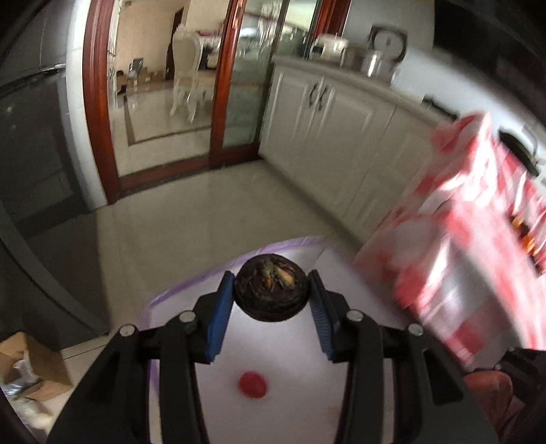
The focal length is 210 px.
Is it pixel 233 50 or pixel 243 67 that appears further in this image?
pixel 243 67

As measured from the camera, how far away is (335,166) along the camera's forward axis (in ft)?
3.077

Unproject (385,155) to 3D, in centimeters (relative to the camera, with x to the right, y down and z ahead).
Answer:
(44.6, -27.4, 71.3)

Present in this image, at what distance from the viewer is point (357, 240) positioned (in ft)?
3.208

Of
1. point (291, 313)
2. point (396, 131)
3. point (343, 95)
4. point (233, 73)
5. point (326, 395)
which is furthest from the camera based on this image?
point (233, 73)

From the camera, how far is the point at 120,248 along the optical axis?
0.767 meters

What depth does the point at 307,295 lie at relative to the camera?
0.106 m

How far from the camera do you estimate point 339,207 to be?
100.5 centimetres

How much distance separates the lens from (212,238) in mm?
921

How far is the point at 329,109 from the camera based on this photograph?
83.6 centimetres

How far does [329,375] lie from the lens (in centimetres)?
24.0

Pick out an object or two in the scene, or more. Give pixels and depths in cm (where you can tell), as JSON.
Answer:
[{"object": "cardboard box", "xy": [31, 369]}, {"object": "red-and-white checked cloth", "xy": [478, 246]}, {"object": "glass sliding door", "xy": [239, 85]}, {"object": "small red fruit", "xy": [252, 385], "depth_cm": 19.5}, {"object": "small dark wrinkled fruit", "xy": [271, 293], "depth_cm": 9.9}]

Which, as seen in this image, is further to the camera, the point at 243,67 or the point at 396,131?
the point at 243,67

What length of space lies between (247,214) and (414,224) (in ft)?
3.050

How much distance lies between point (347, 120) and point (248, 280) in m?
0.901

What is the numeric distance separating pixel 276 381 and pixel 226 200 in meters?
1.001

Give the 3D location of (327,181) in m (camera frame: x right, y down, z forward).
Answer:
(0.274, -0.216, 1.011)

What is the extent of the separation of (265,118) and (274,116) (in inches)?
3.91
